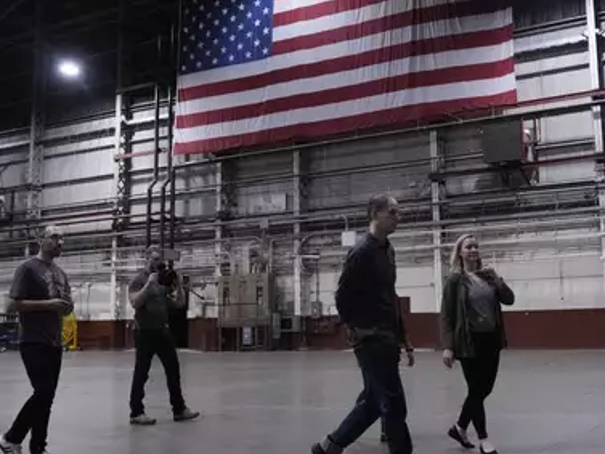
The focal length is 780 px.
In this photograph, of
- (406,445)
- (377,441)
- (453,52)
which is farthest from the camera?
(453,52)

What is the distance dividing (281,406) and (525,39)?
17.0 metres

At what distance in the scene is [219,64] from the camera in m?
24.7

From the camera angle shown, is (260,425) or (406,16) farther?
(406,16)

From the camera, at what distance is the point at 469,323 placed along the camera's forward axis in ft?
19.2

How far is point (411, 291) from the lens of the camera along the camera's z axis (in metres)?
23.2

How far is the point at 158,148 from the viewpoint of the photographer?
27459 mm

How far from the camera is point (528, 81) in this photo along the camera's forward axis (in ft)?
74.7

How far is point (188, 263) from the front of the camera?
26.4m

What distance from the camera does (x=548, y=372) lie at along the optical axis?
42.2 feet

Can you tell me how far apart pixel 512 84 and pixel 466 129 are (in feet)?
7.62

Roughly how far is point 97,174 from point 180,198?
4179 millimetres

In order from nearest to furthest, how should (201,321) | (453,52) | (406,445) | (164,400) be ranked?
(406,445)
(164,400)
(453,52)
(201,321)

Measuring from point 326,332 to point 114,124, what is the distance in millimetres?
11581

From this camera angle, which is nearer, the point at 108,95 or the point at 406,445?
the point at 406,445

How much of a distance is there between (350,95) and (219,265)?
735cm

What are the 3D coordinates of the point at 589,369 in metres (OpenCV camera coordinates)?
(4.74, 2.36, 13.28)

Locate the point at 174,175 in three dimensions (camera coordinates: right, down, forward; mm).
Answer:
(-4440, -1774, 26758)

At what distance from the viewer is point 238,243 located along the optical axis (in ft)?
84.0

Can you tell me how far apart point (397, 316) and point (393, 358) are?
649 mm

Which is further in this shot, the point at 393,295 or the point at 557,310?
the point at 557,310

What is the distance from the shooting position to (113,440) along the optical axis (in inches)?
268

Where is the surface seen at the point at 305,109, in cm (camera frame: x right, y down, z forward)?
(9, -346, 2305)
